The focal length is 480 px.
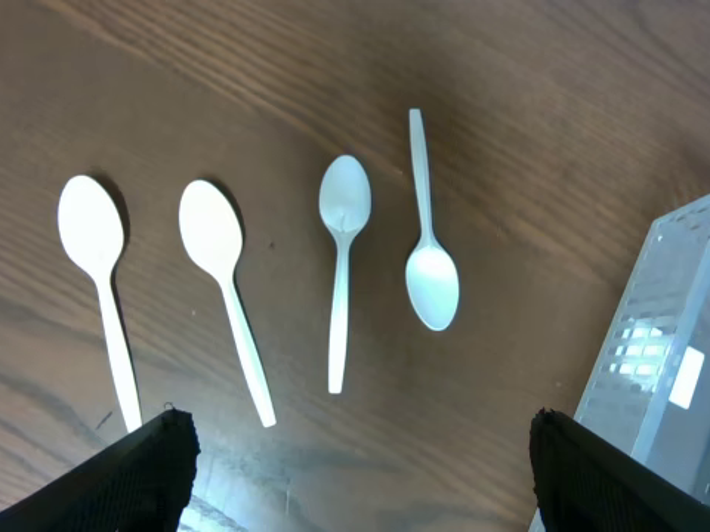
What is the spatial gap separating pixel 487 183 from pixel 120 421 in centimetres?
30.5

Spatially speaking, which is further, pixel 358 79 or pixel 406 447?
pixel 358 79

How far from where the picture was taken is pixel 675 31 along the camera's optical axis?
0.411m

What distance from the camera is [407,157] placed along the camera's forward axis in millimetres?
361

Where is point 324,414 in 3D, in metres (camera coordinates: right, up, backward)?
(-0.020, -0.100, -0.324)

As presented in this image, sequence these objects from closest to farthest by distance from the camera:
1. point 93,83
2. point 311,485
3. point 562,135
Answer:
point 311,485
point 93,83
point 562,135

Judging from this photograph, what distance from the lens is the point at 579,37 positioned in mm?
398

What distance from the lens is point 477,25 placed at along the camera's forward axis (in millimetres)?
387

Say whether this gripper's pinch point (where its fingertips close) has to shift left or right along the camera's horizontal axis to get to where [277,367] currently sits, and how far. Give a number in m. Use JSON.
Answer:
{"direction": "left", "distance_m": 0.052}

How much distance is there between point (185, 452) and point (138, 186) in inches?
10.88

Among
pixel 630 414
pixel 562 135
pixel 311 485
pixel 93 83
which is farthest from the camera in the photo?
pixel 562 135

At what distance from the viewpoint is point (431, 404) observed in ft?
1.096

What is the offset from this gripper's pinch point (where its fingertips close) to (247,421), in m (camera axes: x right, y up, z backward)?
(-0.070, -0.069, -0.222)

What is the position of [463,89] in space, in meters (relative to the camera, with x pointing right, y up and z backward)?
(0.086, 0.139, -0.376)

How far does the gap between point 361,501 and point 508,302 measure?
0.567ft

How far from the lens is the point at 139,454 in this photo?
3.08 inches

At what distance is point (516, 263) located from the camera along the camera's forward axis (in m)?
0.359

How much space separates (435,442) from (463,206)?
0.563 feet

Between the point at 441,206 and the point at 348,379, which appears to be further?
the point at 441,206

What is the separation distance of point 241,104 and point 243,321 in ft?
0.518

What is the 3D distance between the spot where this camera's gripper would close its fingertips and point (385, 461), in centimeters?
25.0

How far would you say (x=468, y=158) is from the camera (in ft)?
1.204

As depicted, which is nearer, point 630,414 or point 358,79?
point 630,414

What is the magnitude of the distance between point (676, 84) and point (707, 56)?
1.73 inches

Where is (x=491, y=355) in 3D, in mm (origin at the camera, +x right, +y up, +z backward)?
(99, -64, -345)

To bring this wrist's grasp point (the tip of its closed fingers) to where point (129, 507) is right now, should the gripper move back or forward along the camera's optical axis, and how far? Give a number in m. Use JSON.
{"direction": "back", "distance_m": 0.018}

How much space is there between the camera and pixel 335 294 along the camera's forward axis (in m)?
0.336
